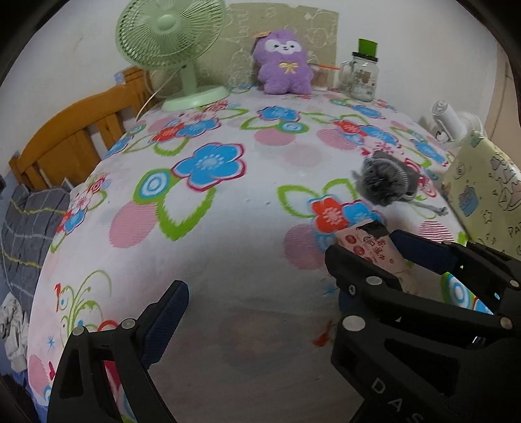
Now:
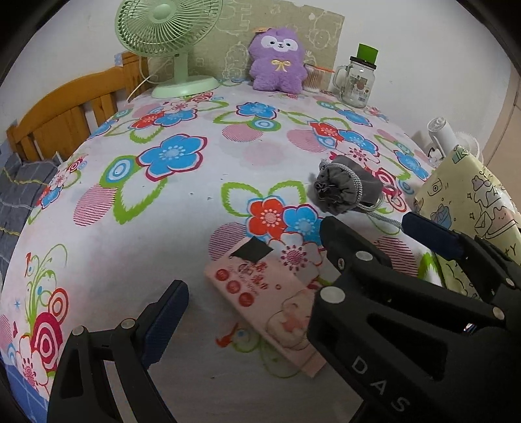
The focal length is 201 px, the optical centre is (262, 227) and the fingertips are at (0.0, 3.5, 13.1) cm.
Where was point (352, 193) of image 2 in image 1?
[400, 184]
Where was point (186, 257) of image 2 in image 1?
[262, 265]
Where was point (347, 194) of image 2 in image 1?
[397, 186]
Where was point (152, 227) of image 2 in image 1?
[214, 240]
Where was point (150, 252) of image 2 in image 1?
[217, 266]
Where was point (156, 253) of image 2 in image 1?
[224, 267]
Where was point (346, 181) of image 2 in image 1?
[394, 174]
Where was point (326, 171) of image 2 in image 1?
[374, 167]
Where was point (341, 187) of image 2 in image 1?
[391, 181]
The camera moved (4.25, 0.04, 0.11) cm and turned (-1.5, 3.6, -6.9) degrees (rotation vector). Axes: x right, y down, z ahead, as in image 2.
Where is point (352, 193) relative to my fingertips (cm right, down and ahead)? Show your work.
Same point in image 1: (400, 184)
Lens distortion: too large to triangulate
Depth ≈ 14.7 cm
Right of the camera ≈ 7.1 cm
Down from the camera ≈ -2.7 cm
From the fingertips = (right, down, depth) - fingertips = (7.1, -2.7, 14.7) - (0.0, 3.5, 13.1) = (7.1, -6.2, 1.6) cm
Is that point where the fingertips would close? no
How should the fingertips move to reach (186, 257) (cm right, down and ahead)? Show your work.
Same point in image 1: (262, 265)
Lens distortion: too large to triangulate
Depth ≈ 13.3 cm
Right of the camera ≈ -5.4 cm
Down from the camera ≈ 2.1 cm
From the fingertips = (right, down, depth) - fingertips = (-5.4, 2.1, 13.3) - (0.0, 3.5, 13.1) = (-5.4, -1.4, 0.2) cm
Is that point where the fingertips would close? no
